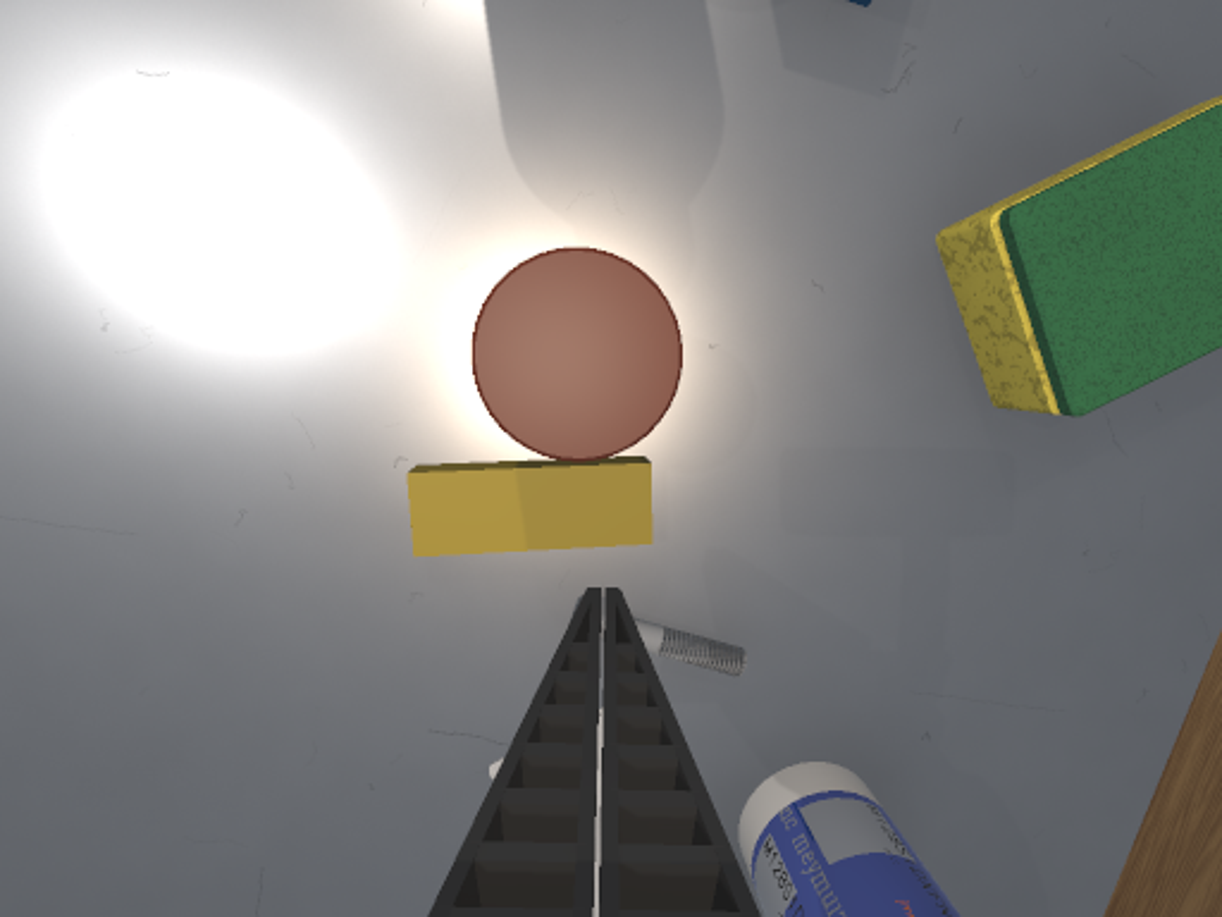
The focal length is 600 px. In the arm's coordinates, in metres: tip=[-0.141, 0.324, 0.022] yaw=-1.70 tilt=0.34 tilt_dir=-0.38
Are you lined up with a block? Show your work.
Block: at (528, 505)
Where the gripper would land: (586, 515)
Offset right in the picture: about -0.018 m
Offset up in the picture: about 0.003 m
Picture right, in the arm's axes = (cos(yaw), sin(yaw)) = (cos(-1.70), sin(-1.70)) = (-0.129, -0.992)
Picture up, in the arm's axes = (-sin(yaw), cos(yaw)) = (0.992, -0.129)
Move = offset right * picture right + offset up * picture up = -0.018 * (-0.129, -0.992) + 0.003 * (0.992, -0.129) = (0.005, 0.017) m
Goal = tip + move = (-0.141, 0.324) + (0.005, 0.017) = (-0.136, 0.341) m
Length of the move = sqrt(0.005^2 + 0.017^2) = 0.018 m
Lined up (within 0.02 m)? 0.018 < 0.02, so yes
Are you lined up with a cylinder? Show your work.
Cylinder: at (576, 354)
Where the gripper would land: (586, 515)
Offset right in the picture: about -0.006 m
Offset up in the picture: about 0.048 m
Picture right, in the arm's axes = (cos(yaw), sin(yaw)) = (cos(-1.70), sin(-1.70)) = (-0.129, -0.992)
Picture up, in the arm's axes = (-sin(yaw), cos(yaw)) = (0.992, -0.129)
Move = offset right * picture right + offset up * picture up = -0.006 * (-0.129, -0.992) + 0.048 * (0.992, -0.129) = (0.048, 0.000) m
Goal = tip + move = (-0.141, 0.324) + (0.048, 0.000) = (-0.093, 0.324) m
Length of the move = sqrt(0.048^2 + 0.000^2) = 0.048 m
Lined up (within 0.02 m)? 0.048 >= 0.02, so no
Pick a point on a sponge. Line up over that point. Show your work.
Sponge: at (1096, 271)
Where the gripper would land: (586, 515)
Offset right in the picture: about 0.137 m
Offset up in the picture: about 0.073 m
Picture right, in the arm's axes = (cos(yaw), sin(yaw)) = (cos(-1.70), sin(-1.70)) = (-0.129, -0.992)
Picture up, in the arm's axes = (-sin(yaw), cos(yaw)) = (0.992, -0.129)
Move = offset right * picture right + offset up * picture up = 0.137 * (-0.129, -0.992) + 0.073 * (0.992, -0.129) = (0.055, -0.145) m
Goal = tip + move = (-0.141, 0.324) + (0.055, -0.145) = (-0.086, 0.179) m
Length of the move = sqrt(0.055^2 + (-0.145)^2) = 0.155 m
Lined up to begin with (within 0.02 m)? 0.155 >= 0.02, so no
